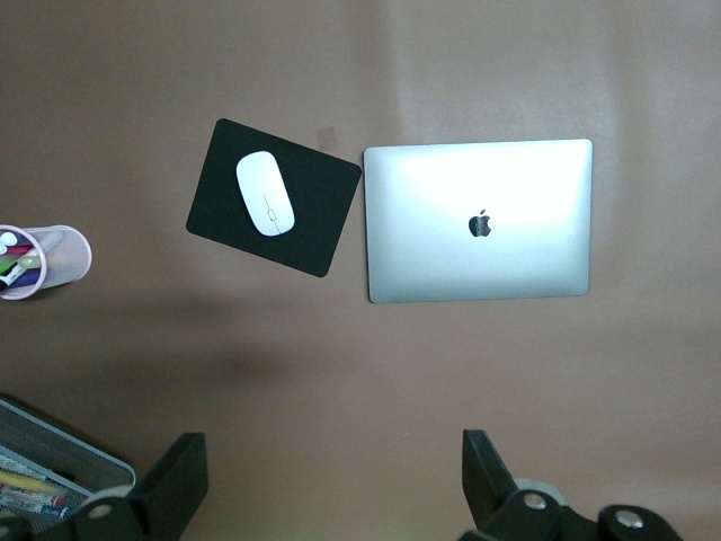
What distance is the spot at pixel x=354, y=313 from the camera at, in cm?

62 cm

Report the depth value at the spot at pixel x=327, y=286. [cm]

61 cm

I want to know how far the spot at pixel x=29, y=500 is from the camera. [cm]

61 cm

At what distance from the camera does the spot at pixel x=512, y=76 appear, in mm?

567 mm

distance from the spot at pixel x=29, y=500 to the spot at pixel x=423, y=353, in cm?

59 cm

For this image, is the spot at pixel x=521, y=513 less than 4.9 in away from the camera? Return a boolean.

true

